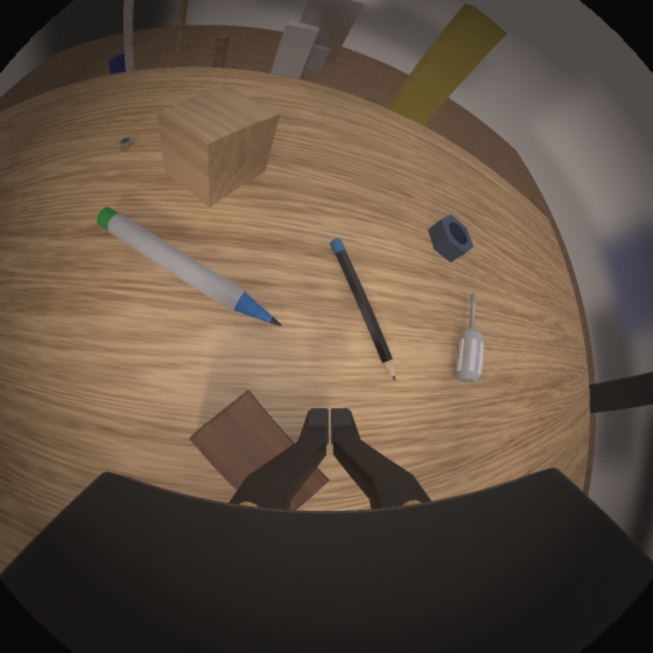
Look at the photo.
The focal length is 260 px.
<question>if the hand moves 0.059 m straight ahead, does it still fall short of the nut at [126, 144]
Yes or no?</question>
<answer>no</answer>
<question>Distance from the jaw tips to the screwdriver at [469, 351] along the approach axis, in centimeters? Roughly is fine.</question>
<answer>Looking down the gripper's axis, the fingertips are behind the screwdriver at [469, 351] by 6 cm.</answer>
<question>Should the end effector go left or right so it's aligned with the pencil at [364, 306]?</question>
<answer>From the hand's current position, the pencil at [364, 306] is to the right.</answer>
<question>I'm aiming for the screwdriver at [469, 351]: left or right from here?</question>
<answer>For alignment with the screwdriver at [469, 351], the direction of travel is right.</answer>
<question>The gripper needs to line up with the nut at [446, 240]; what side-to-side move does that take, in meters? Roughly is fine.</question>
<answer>Laterally, the nut at [446, 240] lies away from the gripper tips by 0.10 m right.</answer>
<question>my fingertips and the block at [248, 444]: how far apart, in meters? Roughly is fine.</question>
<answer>Measured at the fingertips, my distance to the block at [248, 444] is 0.04 m.</answer>
